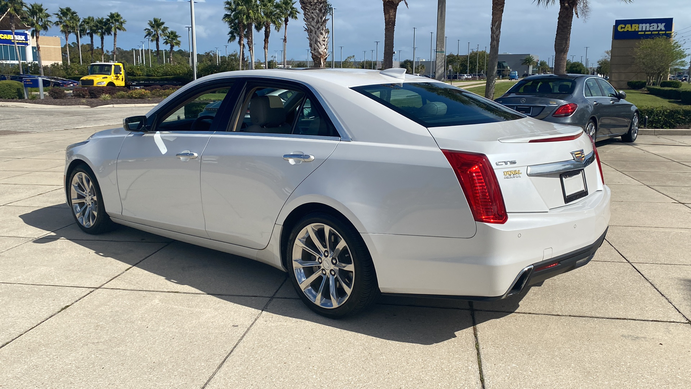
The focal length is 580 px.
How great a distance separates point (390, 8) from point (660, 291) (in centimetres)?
2030

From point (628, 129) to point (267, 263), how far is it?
1184cm

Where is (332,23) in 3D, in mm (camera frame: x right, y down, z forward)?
(-1295, -16839, 56812)

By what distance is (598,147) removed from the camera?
13219mm

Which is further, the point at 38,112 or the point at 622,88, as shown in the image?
the point at 622,88

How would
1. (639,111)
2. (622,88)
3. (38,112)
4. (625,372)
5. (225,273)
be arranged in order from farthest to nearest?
(622,88) > (38,112) > (639,111) > (225,273) > (625,372)

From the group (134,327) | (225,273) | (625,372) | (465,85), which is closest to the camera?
(625,372)

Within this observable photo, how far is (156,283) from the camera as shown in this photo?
4.58 meters

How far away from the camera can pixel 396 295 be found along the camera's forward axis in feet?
12.1

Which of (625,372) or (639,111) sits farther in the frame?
(639,111)

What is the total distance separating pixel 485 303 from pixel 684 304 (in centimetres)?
140

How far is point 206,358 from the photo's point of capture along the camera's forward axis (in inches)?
133

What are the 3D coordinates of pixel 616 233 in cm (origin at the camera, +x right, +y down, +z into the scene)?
(282, 41, 599)

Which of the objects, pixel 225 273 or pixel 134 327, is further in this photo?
pixel 225 273

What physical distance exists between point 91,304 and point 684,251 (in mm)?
5118

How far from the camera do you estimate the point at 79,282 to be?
4578 millimetres

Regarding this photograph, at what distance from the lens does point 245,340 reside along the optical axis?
142 inches

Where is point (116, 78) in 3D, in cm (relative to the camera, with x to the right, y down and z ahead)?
(-1564, -792, 3944)

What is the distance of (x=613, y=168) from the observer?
401 inches

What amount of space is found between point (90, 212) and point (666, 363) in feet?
16.6

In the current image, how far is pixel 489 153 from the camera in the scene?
10.6 feet

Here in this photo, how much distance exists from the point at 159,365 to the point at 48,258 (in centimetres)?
247

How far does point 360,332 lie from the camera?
12.2ft
